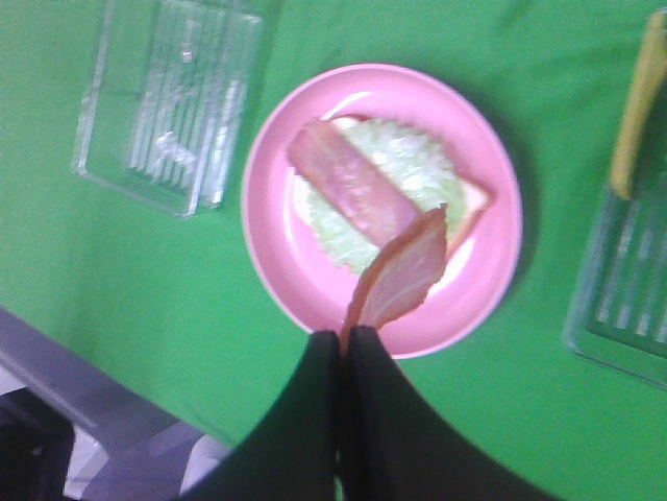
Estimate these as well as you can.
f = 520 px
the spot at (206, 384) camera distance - 18.8 inches
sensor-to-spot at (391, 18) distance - 15.3 inches
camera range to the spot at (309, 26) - 16.4 inches
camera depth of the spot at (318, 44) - 16.3 inches
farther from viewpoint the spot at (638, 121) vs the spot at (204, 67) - the spot at (204, 67)
